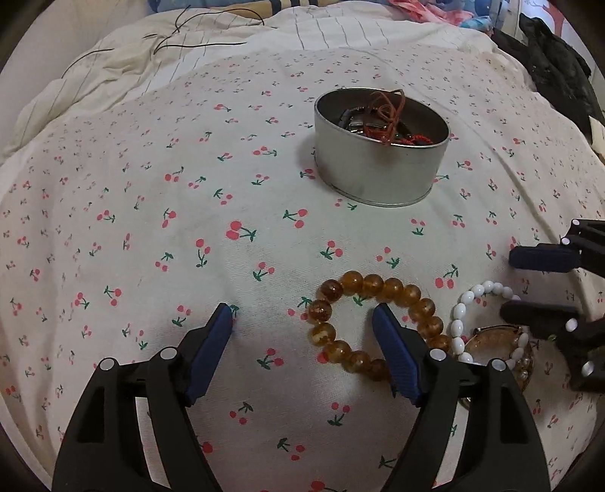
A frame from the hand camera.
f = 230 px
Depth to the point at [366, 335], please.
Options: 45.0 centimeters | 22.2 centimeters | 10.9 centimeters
10.9 centimeters
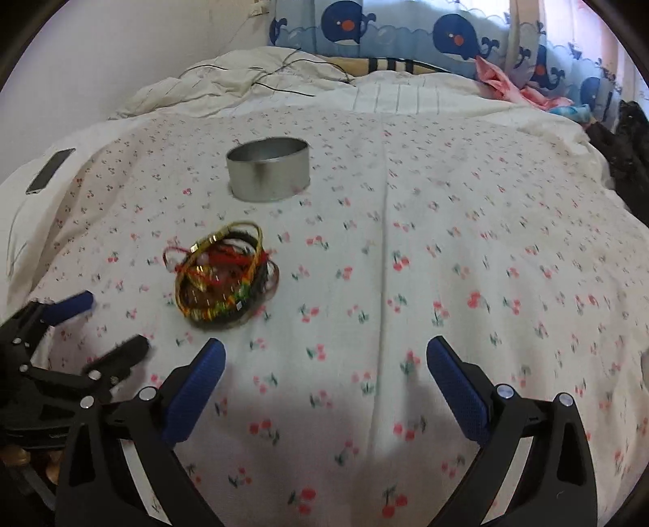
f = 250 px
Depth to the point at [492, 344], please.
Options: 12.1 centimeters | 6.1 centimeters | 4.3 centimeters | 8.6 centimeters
12.1 centimeters
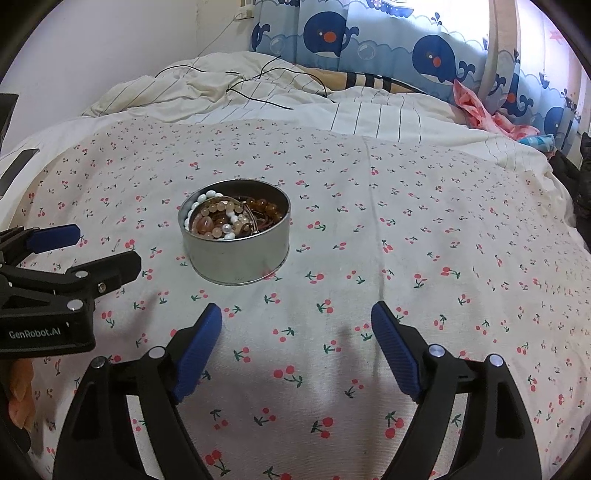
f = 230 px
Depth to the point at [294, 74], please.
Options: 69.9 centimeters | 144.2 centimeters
69.9 centimeters
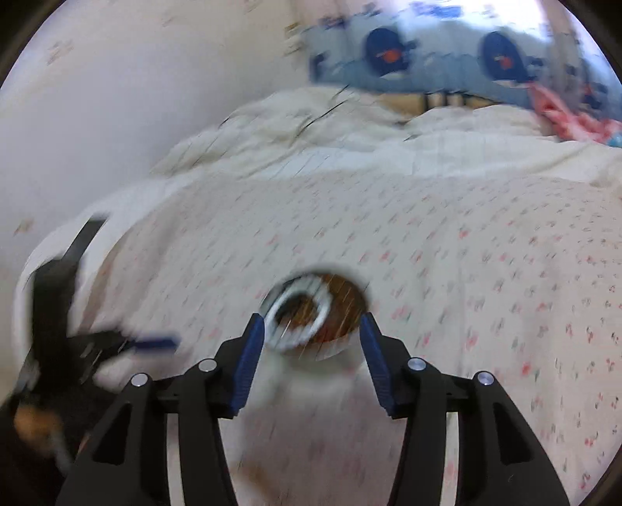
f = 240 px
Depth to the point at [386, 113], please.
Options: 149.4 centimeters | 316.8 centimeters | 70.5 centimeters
70.5 centimeters
